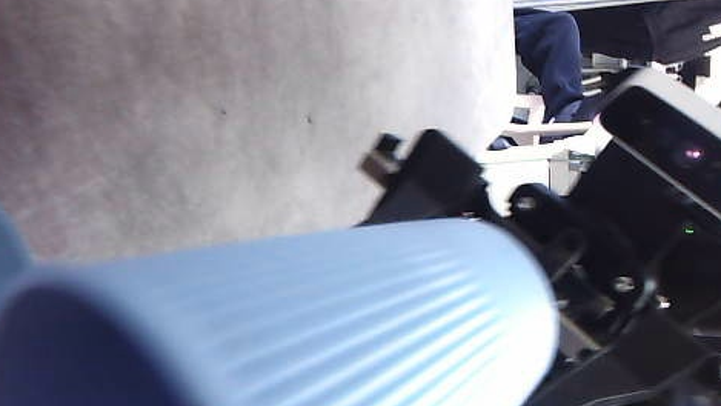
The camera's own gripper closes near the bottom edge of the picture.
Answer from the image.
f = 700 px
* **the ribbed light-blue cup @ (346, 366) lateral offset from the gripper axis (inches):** left: 0.7
